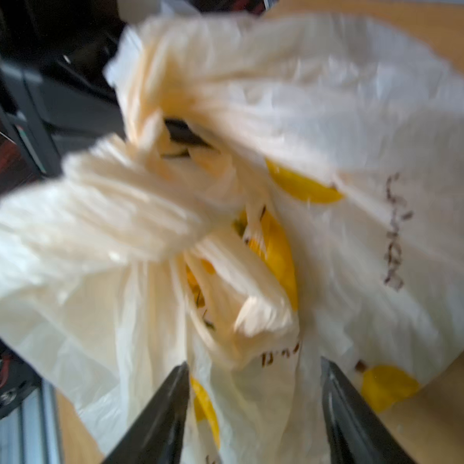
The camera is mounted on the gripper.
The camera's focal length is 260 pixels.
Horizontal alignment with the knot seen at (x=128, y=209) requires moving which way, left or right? left
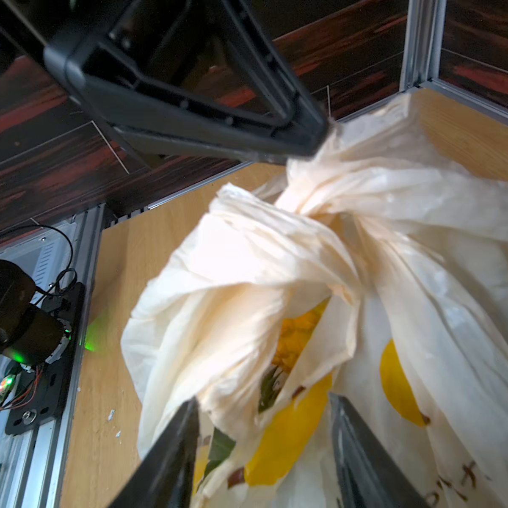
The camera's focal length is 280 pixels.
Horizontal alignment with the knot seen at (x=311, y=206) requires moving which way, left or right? right
